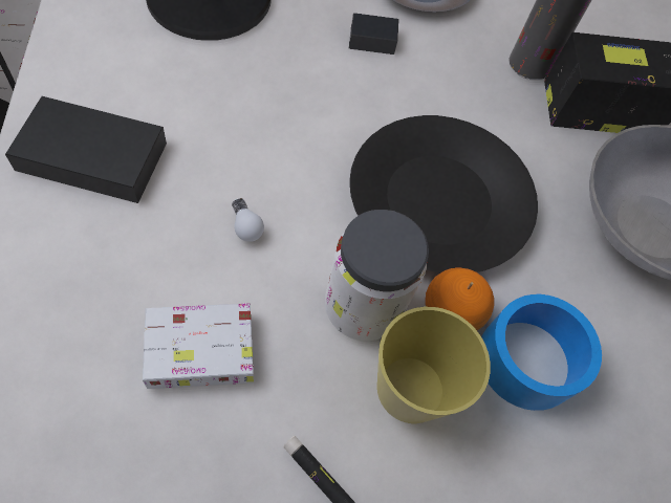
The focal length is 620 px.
Depth ordering question: the jar at (374, 272) in front of pixel (198, 219) relative to the camera?
yes

Depth ordering question: the box at (197, 346) in front of pixel (79, 124) relative to the camera?
yes

Depth ordering question: pixel (550, 313) in front of pixel (369, 101) relative to the camera?
yes

Depth ordering question: pixel (257, 192) in front of pixel (598, 344) relative to the camera?
no

Give the depth of the bulb at (246, 222) relative to the camera. (Unit: cm)
59.8

How far off is pixel (198, 149) from whoever took this picture (cm)?
66.8

Estimate, in the real 3D scene, the distance from pixel (257, 192) to the jar at (374, 272). (Unit: cm)
21.7

